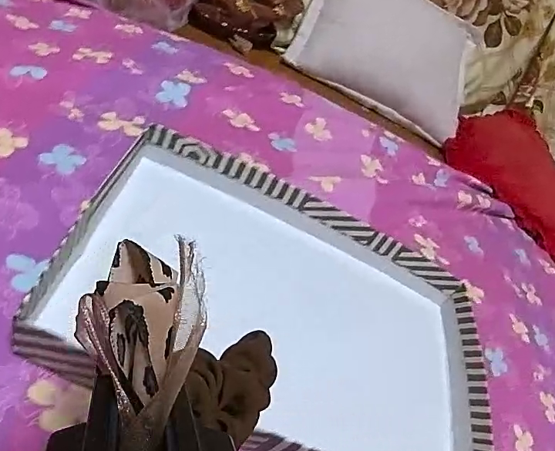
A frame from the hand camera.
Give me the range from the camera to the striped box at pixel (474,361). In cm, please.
37.4 cm
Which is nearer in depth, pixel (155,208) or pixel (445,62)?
Pixel (155,208)
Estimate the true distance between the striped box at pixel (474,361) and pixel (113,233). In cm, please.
31.3 cm
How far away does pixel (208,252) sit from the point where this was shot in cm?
35.2 cm
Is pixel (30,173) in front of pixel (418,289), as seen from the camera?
Yes
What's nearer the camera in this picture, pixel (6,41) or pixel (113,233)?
Pixel (113,233)
